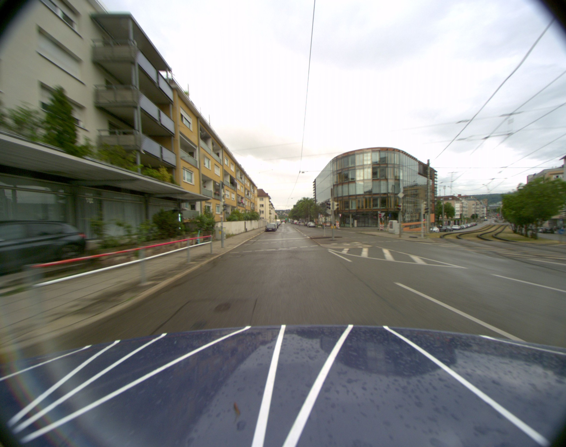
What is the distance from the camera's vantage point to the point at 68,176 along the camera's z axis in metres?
7.20

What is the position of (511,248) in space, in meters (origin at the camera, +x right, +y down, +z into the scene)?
(13.66, 1.36, 11.96)

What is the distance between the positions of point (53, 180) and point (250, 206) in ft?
163

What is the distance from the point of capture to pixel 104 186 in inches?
332

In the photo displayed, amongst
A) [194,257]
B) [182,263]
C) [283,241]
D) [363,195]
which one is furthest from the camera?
[363,195]

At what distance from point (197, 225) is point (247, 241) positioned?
472 centimetres

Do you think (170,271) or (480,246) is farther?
(480,246)

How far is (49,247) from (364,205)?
146 ft

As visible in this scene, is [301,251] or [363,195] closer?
[301,251]

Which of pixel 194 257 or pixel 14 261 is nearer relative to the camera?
pixel 14 261

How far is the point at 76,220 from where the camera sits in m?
8.48

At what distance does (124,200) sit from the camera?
1170 centimetres

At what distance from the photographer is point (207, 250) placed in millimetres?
12309

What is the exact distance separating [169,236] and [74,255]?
4142 mm

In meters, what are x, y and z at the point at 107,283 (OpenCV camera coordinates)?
(-5.05, 1.64, 5.67)

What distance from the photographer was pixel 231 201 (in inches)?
1406

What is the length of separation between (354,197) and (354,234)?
23.2 m

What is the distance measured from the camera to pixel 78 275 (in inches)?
226

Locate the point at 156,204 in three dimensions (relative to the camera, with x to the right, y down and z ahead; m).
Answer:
(-9.40, -1.54, 14.66)

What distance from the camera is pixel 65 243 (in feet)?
20.4

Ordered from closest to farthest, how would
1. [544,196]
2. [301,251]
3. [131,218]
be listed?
1. [301,251]
2. [131,218]
3. [544,196]

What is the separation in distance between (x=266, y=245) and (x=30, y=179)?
11.3m

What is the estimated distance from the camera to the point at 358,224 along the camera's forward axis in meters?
45.5
